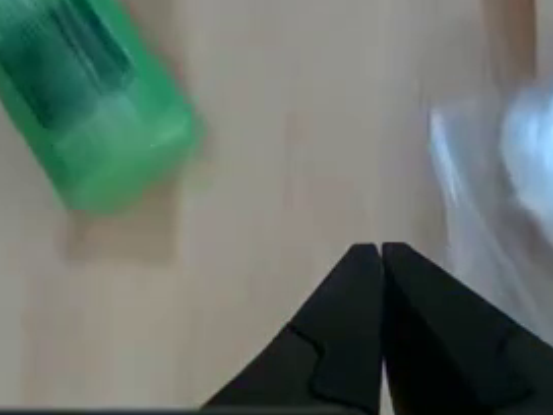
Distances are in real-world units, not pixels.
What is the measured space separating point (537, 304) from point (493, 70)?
0.200ft

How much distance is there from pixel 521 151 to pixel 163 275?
95 millimetres

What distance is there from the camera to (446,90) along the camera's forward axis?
0.171m

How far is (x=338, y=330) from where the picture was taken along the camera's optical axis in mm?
74

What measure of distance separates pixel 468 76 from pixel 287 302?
2.97 inches

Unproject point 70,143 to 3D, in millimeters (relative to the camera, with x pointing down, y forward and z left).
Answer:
(-15, 161, 49)

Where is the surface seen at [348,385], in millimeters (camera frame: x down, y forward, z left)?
(16, 63, -7)

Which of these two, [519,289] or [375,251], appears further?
[519,289]

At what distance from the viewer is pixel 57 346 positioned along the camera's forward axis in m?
0.180

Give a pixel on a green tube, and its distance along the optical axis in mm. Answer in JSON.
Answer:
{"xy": [49, 43], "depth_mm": 163}

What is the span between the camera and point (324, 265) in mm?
172

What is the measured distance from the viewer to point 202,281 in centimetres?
17.6

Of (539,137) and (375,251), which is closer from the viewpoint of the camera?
(375,251)

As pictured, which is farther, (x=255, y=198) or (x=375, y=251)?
(x=255, y=198)

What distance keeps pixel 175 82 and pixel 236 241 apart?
0.047m

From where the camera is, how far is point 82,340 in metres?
0.180

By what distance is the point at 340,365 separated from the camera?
6.7 cm

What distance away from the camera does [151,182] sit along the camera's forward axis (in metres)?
0.175
